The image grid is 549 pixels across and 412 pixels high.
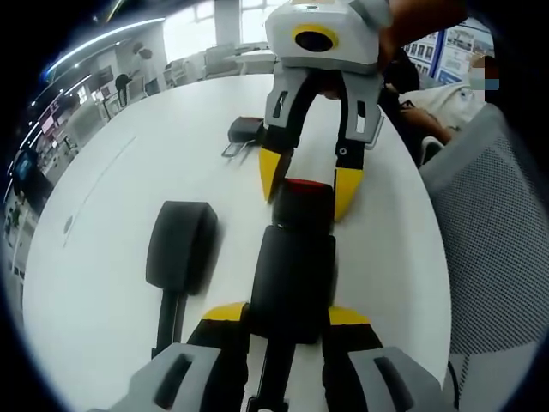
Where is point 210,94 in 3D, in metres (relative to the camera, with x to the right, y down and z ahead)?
(-0.202, -0.355, 0.389)

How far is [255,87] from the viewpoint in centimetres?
40.3

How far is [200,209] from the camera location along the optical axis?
136 millimetres

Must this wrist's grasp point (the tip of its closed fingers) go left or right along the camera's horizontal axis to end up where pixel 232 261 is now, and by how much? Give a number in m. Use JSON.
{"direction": "left", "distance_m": 0.044}

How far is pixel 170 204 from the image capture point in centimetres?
13.7

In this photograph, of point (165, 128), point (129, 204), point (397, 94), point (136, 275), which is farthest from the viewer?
point (397, 94)

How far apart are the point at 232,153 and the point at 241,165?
2.9 cm

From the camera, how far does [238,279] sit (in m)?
0.135

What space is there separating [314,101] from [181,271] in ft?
1.307

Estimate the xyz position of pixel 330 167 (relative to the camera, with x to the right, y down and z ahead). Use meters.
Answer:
(0.057, -0.064, 0.206)

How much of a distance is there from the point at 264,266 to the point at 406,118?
97.3 centimetres

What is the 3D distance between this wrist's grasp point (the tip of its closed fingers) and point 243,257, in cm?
5.5

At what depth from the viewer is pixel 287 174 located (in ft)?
0.647

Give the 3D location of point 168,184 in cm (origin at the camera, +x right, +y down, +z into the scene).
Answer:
(-14.2, -4.6, 19.2)

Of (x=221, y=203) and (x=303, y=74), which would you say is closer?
(x=303, y=74)

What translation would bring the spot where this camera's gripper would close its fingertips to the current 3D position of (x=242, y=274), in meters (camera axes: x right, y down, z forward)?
(-0.035, -0.017, 0.021)

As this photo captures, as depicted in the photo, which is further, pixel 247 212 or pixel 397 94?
pixel 397 94

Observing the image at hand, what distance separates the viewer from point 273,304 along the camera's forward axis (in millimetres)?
96

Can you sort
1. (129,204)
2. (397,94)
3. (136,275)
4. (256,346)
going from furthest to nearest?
1. (397,94)
2. (129,204)
3. (136,275)
4. (256,346)

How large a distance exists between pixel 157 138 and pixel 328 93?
0.314m

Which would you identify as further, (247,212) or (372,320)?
(247,212)

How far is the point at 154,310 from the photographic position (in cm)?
11.4

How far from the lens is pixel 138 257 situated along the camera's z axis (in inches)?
5.48

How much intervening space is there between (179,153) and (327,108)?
0.290m

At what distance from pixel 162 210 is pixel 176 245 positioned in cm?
4.0

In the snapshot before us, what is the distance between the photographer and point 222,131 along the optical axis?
0.837 ft

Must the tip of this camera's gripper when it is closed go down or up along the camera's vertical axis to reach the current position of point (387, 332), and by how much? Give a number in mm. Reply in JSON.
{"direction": "down", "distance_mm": 30}
